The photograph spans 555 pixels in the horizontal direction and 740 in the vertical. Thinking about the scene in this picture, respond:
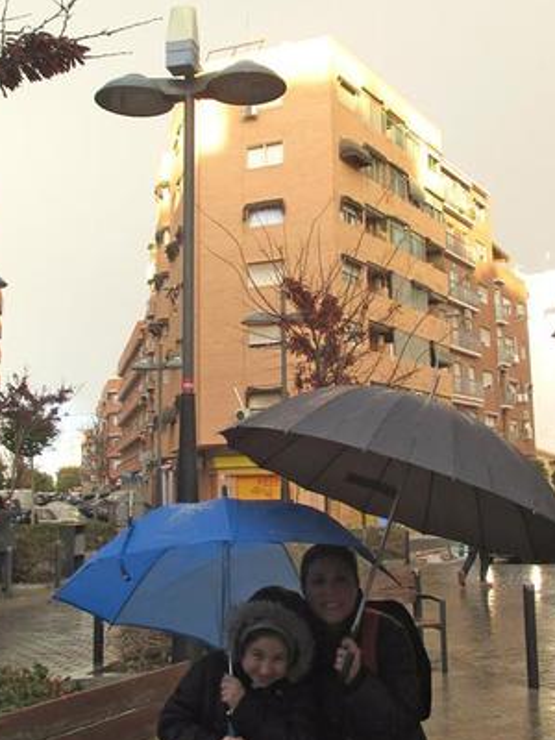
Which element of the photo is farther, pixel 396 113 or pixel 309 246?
pixel 396 113

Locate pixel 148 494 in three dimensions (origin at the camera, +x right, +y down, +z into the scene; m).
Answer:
(-7.49, 7.26, 61.32)

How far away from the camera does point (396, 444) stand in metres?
3.11

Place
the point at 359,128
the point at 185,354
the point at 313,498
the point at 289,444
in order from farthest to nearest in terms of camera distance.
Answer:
the point at 359,128 > the point at 313,498 > the point at 185,354 > the point at 289,444

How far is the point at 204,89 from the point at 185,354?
2446 mm

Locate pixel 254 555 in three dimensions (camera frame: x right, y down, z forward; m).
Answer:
(-0.09, 0.70, 3.97)

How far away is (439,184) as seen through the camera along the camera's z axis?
208ft

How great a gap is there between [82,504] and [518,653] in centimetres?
5239

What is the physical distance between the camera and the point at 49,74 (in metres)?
4.74

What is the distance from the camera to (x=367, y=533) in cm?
2729

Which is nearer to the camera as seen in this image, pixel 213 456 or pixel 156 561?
pixel 156 561

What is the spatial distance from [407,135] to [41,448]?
30.4 m

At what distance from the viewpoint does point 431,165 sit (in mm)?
62163

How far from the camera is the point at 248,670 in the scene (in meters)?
2.90

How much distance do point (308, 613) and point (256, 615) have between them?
26 centimetres

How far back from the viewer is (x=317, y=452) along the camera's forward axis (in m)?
3.95

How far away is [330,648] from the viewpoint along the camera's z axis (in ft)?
10.2

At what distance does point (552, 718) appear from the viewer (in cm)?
801

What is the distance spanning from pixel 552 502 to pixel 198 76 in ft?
21.7

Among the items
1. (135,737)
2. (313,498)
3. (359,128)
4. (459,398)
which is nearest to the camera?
(135,737)

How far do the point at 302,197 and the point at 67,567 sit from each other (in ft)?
100

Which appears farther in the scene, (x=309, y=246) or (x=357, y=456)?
(x=309, y=246)

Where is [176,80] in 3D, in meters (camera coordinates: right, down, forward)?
(-0.88, -2.53, 9.03)
